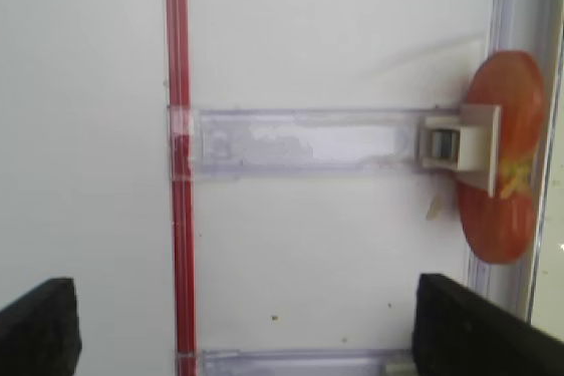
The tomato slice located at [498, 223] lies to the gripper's right.
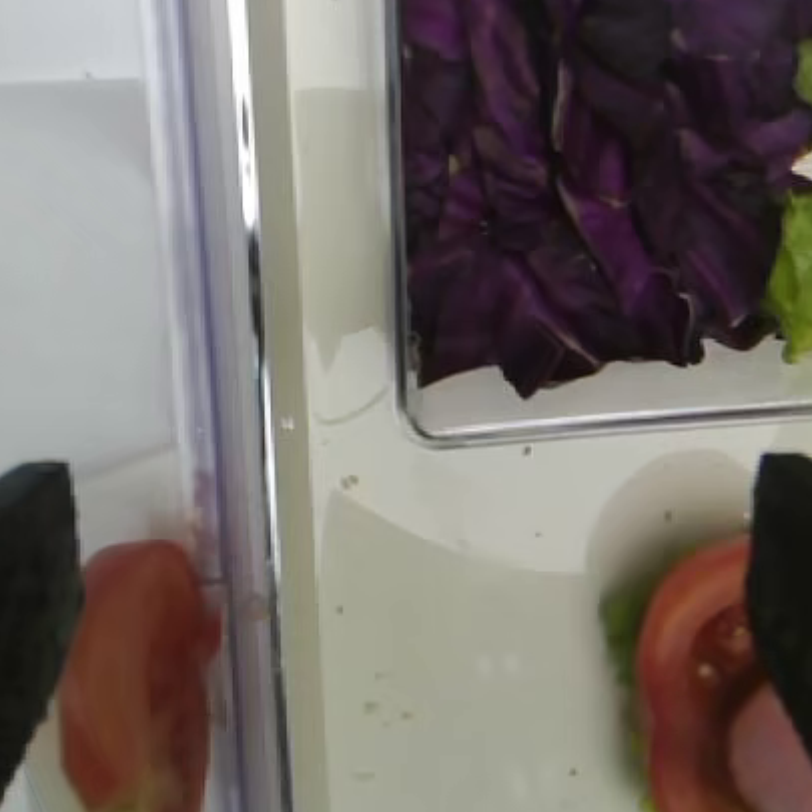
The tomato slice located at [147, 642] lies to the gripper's left.
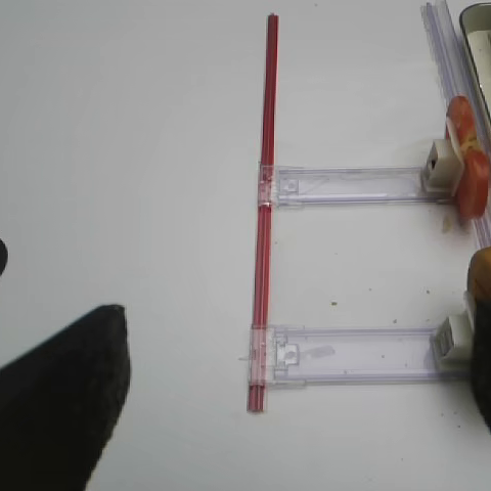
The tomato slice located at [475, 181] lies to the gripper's right.
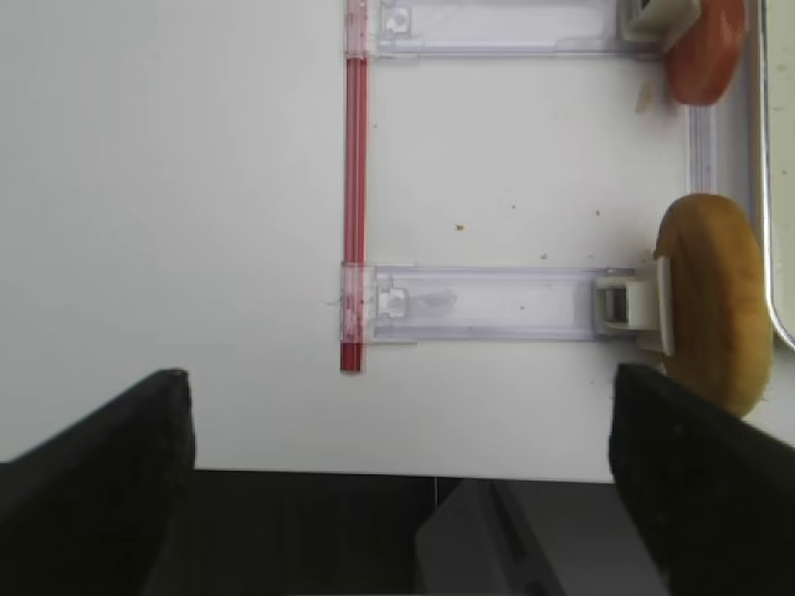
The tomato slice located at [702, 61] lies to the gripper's right.
